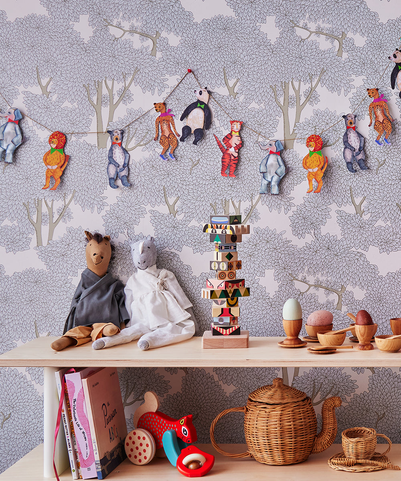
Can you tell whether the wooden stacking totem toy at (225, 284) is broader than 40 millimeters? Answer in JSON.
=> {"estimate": true}
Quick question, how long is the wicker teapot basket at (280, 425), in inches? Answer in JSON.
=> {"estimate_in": 10.8}
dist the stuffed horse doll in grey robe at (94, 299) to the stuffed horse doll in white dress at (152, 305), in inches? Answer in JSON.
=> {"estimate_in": 5.7}
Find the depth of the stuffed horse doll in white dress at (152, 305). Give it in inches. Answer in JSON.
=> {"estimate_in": 63.4}
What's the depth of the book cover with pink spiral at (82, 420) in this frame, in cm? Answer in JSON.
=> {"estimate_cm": 146.5}
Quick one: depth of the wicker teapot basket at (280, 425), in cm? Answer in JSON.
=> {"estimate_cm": 146.5}
